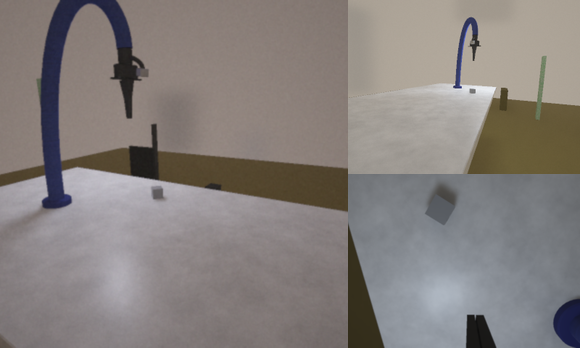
Q: What's the depth to the block at pixel (439, 210)? Answer in centimeters.
A: 33.9 centimeters from the camera.
Q: Please tell me the depth of pixel (446, 242) as seen from the camera. Answer in centimeters.
A: It's 38.3 centimeters away.
Q: Need to know the nearer one: pixel (379, 336) or pixel (498, 269).
A: Pixel (498, 269), I think.
Q: Checking: how far is pixel (562, 212) from my camera right now? Answer in centimeters.
A: Roughly 38.0 centimeters.
Q: What depth would a depth sensor at the camera report for pixel (454, 332)? Answer in centimeters.
A: 41.7 centimeters from the camera.
Q: the depth at pixel (547, 212)? Answer in centimeters.
A: Around 37.9 centimeters.
Q: Depth of pixel (531, 344) from the viewer? Answer in centimeters.
A: Close to 42.7 centimeters.
